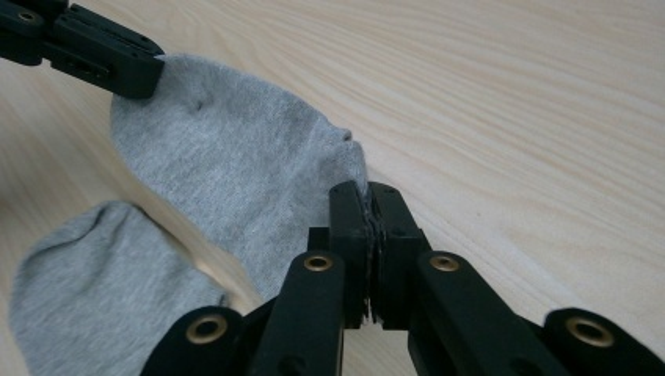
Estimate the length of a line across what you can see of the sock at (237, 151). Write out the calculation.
Real size ≈ 7.7 cm
Edges: (182, 210), (292, 94)
Size in the image = √((292 − 182)² + (210 − 94)²) = 160 px
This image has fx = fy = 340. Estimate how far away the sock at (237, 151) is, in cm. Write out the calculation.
Depth = focal length × real size / size in the image = 340 × 7.7 / 160 = 16.4 cm
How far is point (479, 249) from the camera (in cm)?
16.4
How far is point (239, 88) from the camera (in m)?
0.160
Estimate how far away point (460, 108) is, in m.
0.211
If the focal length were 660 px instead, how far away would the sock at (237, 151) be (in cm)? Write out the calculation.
Depth = focal length × real size / size in the image = 660 × 7.7 / 160 = 31.8 cm
